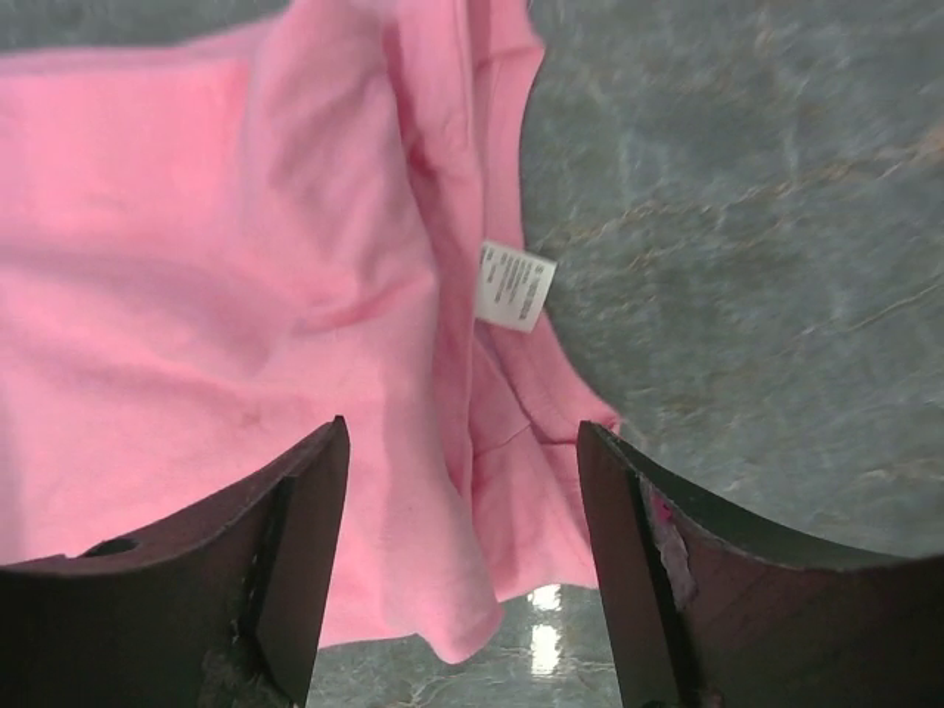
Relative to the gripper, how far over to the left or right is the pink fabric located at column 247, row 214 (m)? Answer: Left: 0.074 meters.
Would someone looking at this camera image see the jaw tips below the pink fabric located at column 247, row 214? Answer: Yes.
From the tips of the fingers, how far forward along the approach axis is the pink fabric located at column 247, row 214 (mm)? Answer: 84 millimeters.
